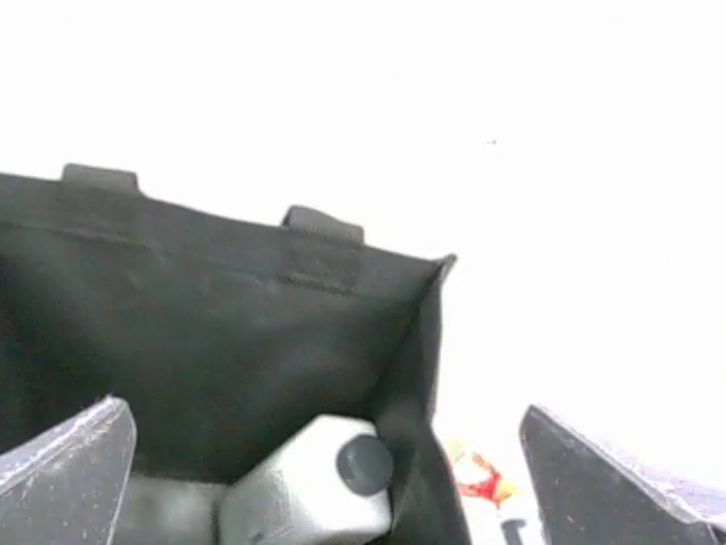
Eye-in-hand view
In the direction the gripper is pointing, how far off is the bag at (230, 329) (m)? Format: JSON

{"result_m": 0.186}

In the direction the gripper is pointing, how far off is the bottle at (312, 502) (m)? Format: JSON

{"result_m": 0.116}

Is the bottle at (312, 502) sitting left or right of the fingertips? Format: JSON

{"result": "left"}

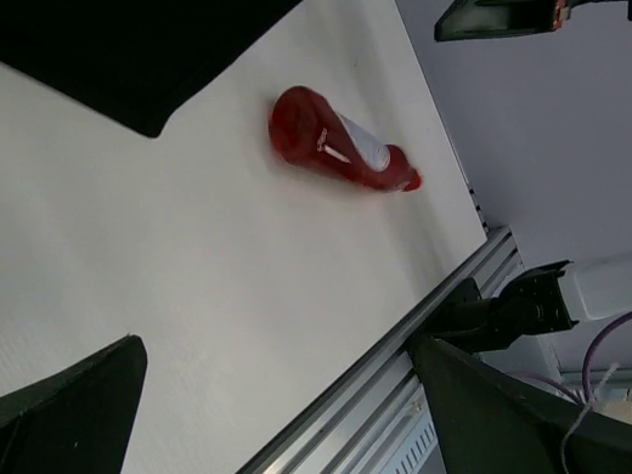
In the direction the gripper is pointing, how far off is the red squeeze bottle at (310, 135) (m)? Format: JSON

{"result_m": 0.295}

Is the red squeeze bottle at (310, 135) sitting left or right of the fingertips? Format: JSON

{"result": "right"}

